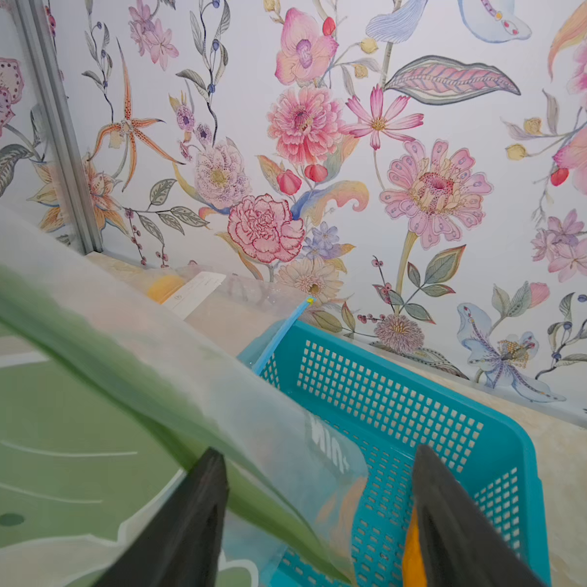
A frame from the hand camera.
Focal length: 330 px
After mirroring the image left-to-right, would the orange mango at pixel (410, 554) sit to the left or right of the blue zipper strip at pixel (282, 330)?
left
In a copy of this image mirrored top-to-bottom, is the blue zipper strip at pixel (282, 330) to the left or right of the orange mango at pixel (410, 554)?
left
